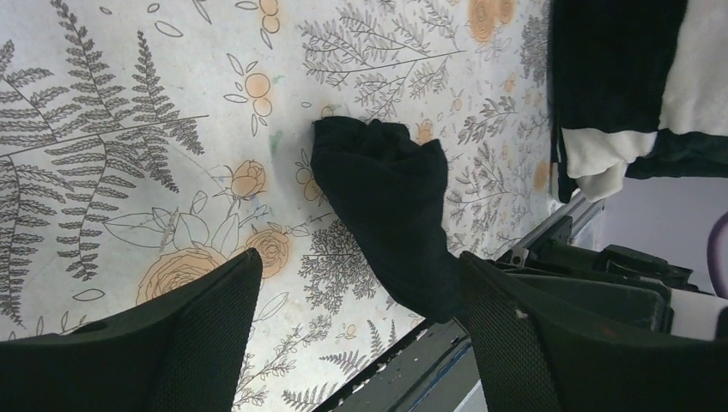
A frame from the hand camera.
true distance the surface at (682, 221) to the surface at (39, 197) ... 82 centimetres
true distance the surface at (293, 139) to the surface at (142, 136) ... 7 centimetres
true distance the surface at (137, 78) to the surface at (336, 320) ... 17 centimetres
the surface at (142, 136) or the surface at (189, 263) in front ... The surface at (142, 136)
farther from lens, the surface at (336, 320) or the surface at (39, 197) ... The surface at (336, 320)
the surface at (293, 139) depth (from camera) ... 19 centimetres
